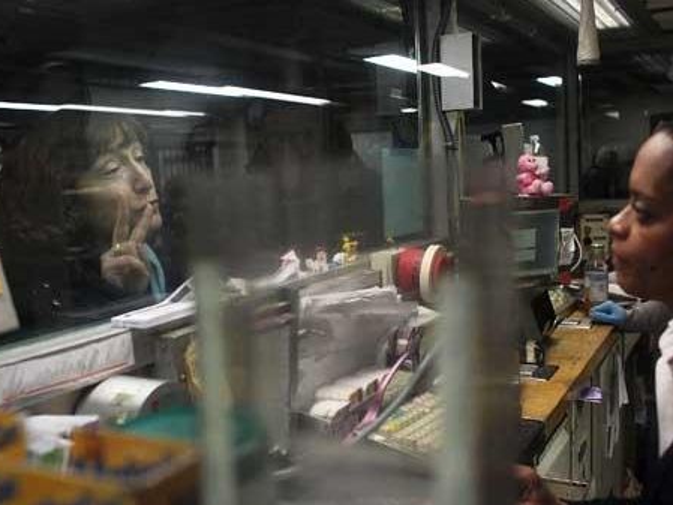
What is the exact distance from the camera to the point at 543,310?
9.75 feet

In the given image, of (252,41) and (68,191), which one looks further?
(252,41)

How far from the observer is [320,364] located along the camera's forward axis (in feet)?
6.31

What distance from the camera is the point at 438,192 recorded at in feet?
12.0

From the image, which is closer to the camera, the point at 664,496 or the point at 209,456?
the point at 209,456

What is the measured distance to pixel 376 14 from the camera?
362 cm

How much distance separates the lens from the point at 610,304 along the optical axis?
11.6 ft

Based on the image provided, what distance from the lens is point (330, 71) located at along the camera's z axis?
132 inches

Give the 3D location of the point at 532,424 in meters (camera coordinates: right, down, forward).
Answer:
(0.54, 0.48, 2.03)

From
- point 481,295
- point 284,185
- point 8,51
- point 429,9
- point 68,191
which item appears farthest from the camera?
point 429,9

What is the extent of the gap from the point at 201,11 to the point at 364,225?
3.55 feet

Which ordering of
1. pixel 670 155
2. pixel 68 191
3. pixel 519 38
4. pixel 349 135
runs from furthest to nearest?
pixel 519 38
pixel 349 135
pixel 68 191
pixel 670 155

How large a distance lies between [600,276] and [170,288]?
2.80 meters

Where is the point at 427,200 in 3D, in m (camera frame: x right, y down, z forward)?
(0.46, -0.27, 3.69)

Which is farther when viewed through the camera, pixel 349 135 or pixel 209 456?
pixel 349 135

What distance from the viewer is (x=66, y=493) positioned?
519mm

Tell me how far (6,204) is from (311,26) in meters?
1.88

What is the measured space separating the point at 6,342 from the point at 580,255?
366 cm

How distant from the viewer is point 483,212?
1.89 ft

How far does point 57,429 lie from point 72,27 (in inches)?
80.7

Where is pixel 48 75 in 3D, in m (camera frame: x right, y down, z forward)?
(-0.95, -0.58, 2.35)

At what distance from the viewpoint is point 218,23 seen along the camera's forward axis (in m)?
2.95

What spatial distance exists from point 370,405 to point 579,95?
4.79m
